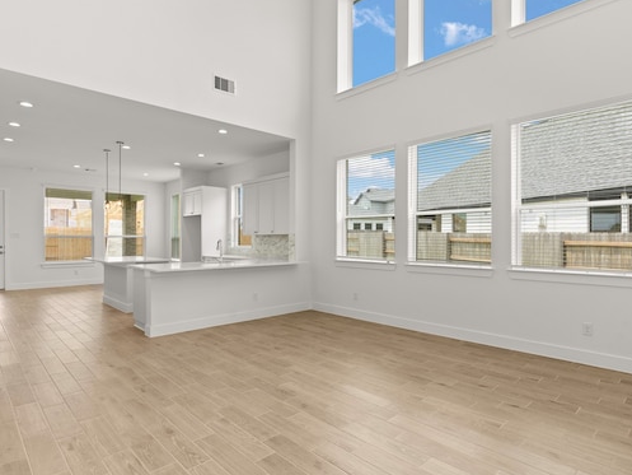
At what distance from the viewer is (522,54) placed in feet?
13.3

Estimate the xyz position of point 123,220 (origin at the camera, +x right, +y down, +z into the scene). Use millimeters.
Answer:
(-5342, -448, 10343)

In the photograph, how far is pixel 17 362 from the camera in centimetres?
354

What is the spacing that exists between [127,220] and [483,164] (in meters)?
9.40

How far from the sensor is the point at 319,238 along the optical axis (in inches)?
245

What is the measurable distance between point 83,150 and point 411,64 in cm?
585

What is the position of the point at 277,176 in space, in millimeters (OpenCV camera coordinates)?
(-699, -1110, 6838)

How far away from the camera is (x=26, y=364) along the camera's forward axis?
3472 mm

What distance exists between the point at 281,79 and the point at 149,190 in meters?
6.32

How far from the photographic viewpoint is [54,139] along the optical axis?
6.02 m

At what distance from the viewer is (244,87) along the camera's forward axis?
5382 millimetres

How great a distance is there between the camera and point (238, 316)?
5.35m

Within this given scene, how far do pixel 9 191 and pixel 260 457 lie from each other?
949cm

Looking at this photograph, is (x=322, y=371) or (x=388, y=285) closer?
(x=322, y=371)

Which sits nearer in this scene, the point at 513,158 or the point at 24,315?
the point at 513,158

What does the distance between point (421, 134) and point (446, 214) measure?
1103 millimetres

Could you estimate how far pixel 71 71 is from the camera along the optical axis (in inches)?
153

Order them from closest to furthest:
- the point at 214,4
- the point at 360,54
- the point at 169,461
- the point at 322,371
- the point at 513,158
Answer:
the point at 169,461 < the point at 322,371 < the point at 513,158 < the point at 214,4 < the point at 360,54

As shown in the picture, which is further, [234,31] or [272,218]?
[272,218]

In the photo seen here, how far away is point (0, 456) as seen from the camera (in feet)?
6.48

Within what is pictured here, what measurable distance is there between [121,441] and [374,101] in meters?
5.00

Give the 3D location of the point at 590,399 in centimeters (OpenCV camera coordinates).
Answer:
(208, 122, 278)

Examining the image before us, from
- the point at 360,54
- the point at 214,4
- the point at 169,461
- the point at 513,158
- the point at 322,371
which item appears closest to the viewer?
the point at 169,461
